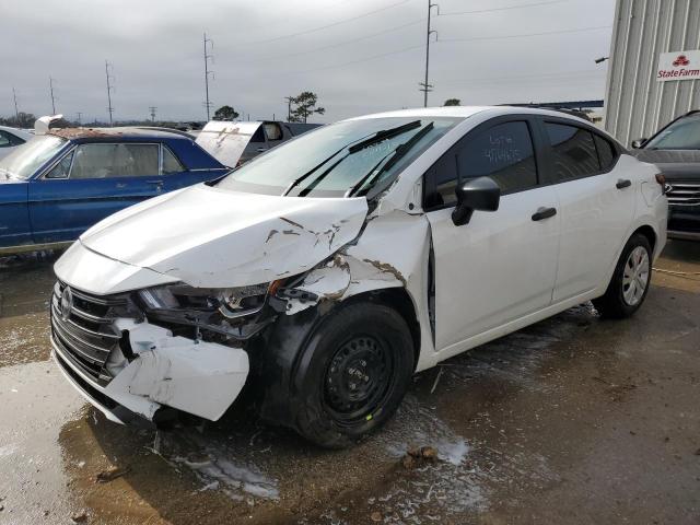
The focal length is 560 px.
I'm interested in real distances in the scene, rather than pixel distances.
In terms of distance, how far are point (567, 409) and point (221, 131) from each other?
243 inches

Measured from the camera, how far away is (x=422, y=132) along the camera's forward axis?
3254mm

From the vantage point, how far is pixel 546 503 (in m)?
2.42

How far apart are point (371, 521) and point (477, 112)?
2392 millimetres

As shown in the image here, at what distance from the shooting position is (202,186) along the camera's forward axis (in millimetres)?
3701

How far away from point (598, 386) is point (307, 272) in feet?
7.10

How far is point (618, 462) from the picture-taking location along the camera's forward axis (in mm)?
2725

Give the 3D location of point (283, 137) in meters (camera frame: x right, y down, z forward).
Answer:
(-1.68, -3.17, 14.16)

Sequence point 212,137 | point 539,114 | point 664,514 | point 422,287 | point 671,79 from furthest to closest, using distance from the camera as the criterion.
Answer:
point 671,79 > point 212,137 > point 539,114 > point 422,287 > point 664,514

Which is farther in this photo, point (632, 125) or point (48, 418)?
point (632, 125)

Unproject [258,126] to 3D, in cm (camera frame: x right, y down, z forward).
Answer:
(-122, -181, 744)

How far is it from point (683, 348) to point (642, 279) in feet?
2.44

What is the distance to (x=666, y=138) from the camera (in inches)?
310

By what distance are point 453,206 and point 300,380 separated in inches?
49.9

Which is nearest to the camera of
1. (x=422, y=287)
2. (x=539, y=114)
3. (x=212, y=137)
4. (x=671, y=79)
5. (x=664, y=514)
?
(x=664, y=514)

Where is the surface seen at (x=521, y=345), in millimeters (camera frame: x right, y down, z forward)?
(1276, 615, 4164)

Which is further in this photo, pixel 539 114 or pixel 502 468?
pixel 539 114

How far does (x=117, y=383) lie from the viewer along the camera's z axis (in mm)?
2363

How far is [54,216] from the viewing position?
6031 mm

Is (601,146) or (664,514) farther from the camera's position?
(601,146)

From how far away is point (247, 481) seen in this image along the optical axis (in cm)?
256

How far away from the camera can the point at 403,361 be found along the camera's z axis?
2.88m

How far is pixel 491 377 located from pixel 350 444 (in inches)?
49.4
